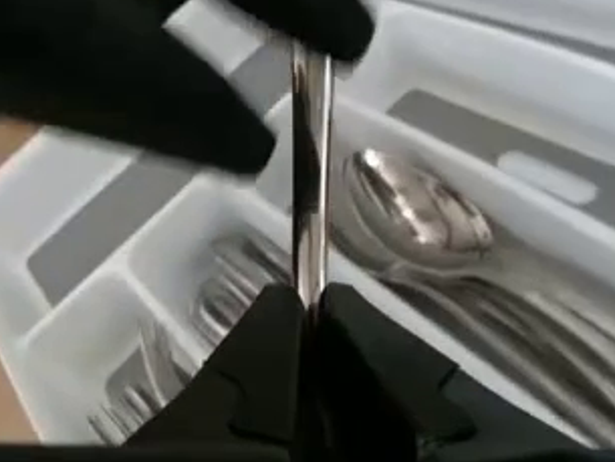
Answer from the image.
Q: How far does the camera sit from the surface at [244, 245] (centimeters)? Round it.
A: 29cm, roughly.
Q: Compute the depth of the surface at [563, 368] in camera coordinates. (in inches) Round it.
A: About 9in.
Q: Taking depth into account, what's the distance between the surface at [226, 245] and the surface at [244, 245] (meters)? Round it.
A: About 0.01m apart.
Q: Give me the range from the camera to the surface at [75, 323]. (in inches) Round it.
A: Maybe 11in.
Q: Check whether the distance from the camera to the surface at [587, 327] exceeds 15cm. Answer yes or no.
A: yes
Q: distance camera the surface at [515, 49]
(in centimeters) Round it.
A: Maybe 28cm.
